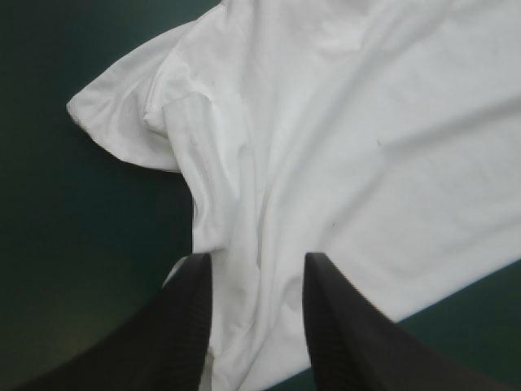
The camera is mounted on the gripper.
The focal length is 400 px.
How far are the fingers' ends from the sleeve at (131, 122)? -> About 9.1 in.
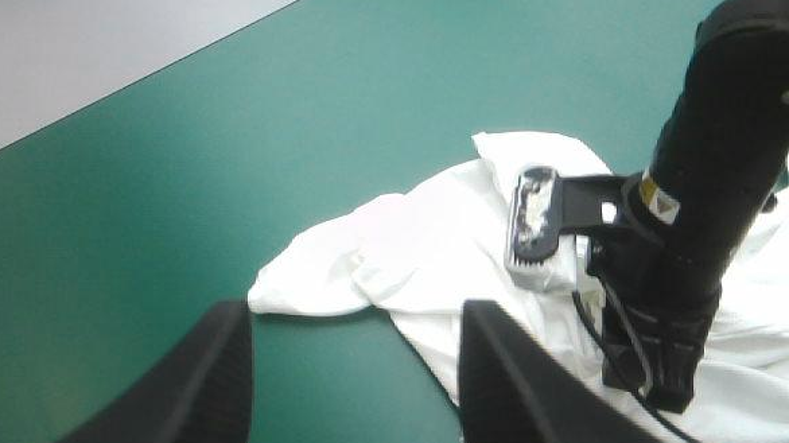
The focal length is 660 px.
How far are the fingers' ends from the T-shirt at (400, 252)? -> About 16.6 in.
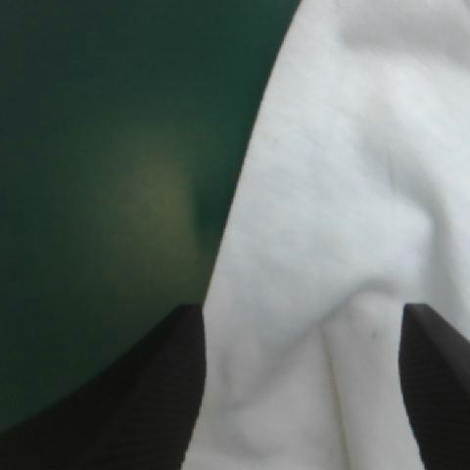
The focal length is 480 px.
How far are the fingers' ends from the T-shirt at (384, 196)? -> About 1.7 in.
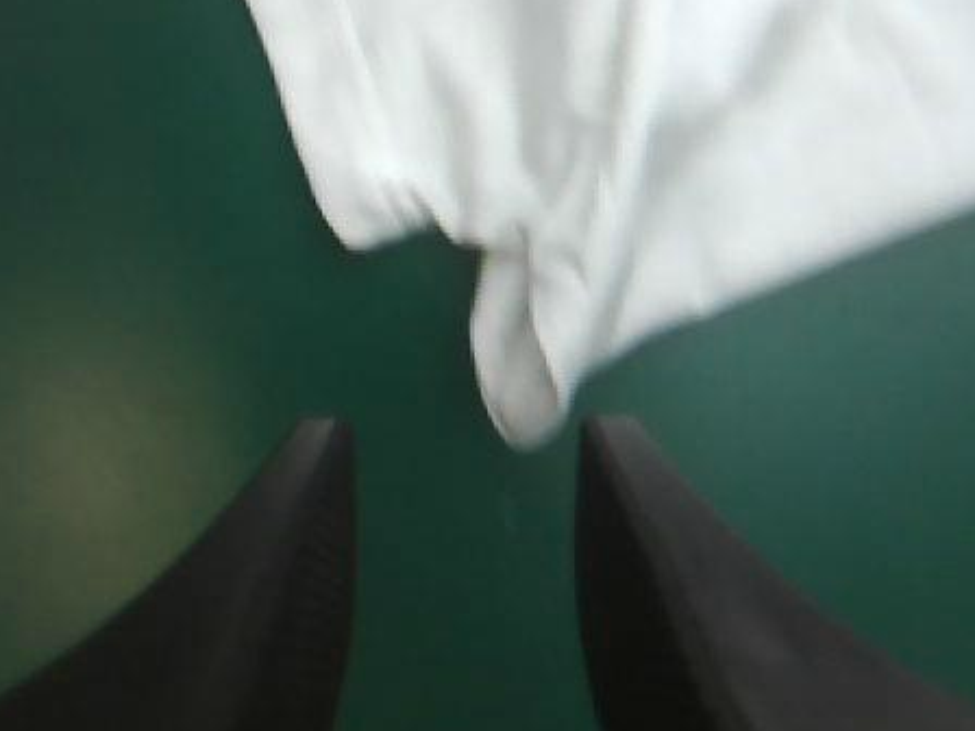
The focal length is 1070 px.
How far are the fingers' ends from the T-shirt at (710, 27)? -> About 6.4 in.
